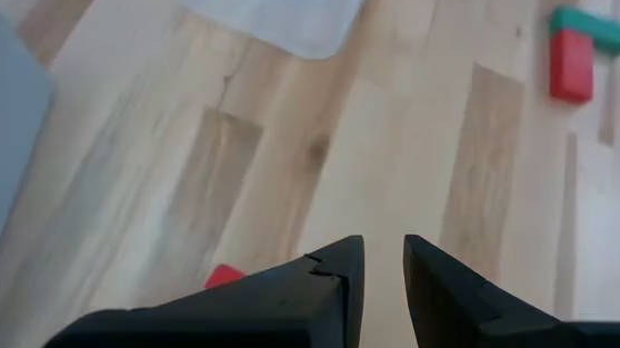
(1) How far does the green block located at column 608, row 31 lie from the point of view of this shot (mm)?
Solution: 320 millimeters
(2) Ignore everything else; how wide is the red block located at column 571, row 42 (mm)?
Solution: 35 millimeters
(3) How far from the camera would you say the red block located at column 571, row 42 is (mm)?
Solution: 302 millimeters
